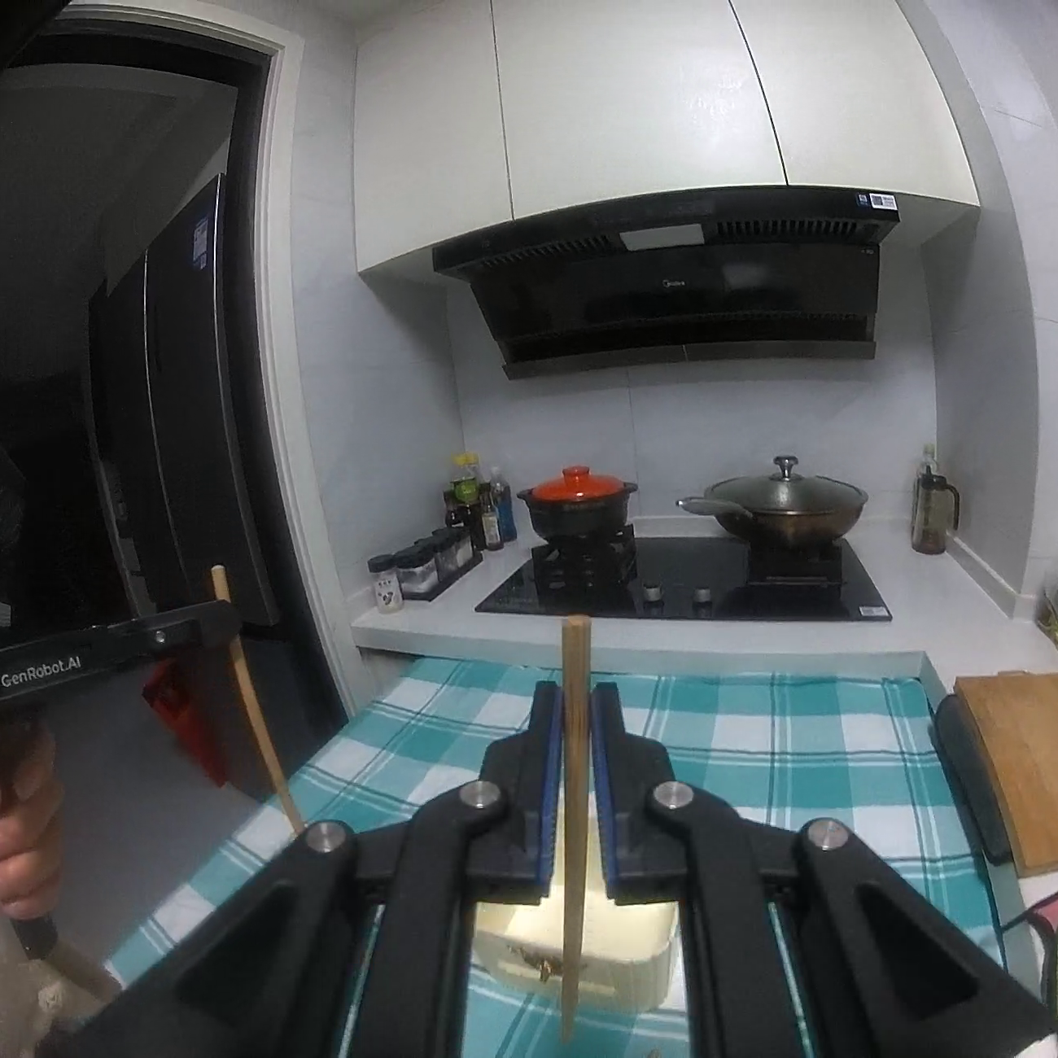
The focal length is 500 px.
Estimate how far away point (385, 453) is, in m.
1.030
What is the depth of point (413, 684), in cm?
80.5
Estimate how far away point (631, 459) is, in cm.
123.4
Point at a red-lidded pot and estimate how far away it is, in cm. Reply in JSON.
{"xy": [574, 504], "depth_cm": 94.9}
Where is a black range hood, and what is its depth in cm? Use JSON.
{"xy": [719, 273], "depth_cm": 85.3}
